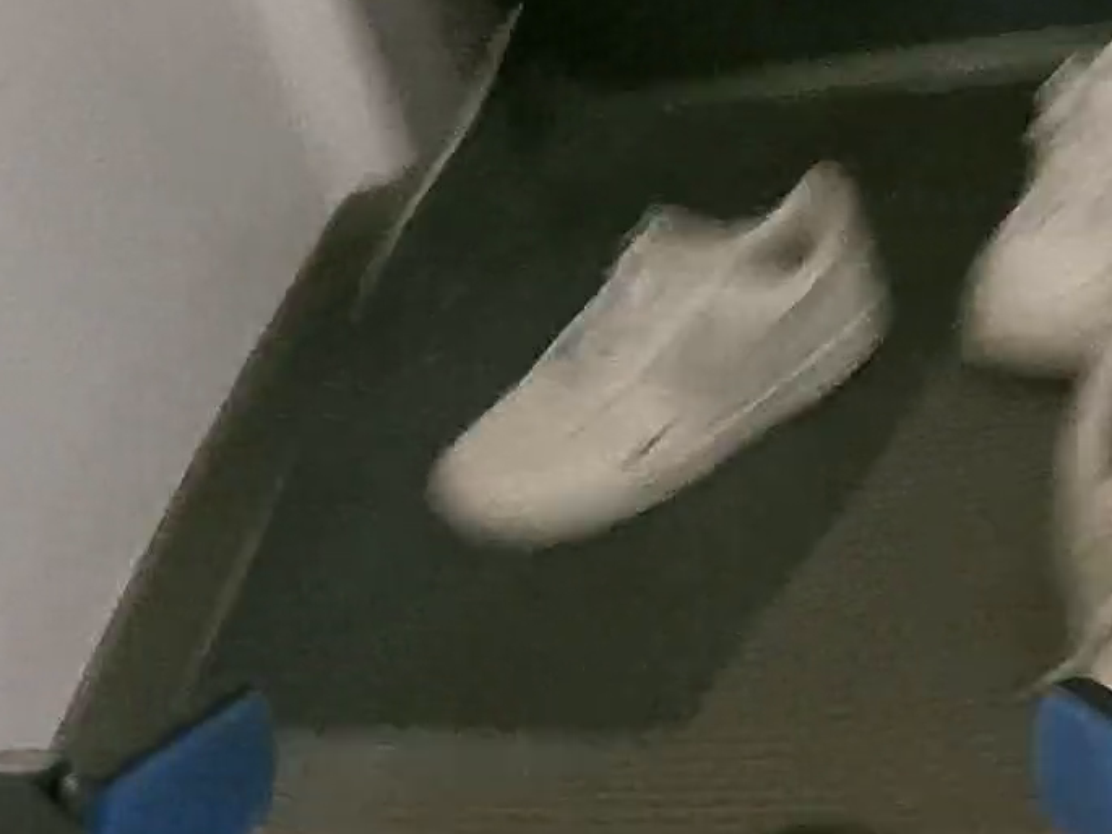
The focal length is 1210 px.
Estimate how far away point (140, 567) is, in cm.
65.7
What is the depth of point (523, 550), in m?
0.68
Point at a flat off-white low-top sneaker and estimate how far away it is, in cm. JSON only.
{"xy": [668, 356], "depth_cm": 66.0}
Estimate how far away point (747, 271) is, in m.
0.68
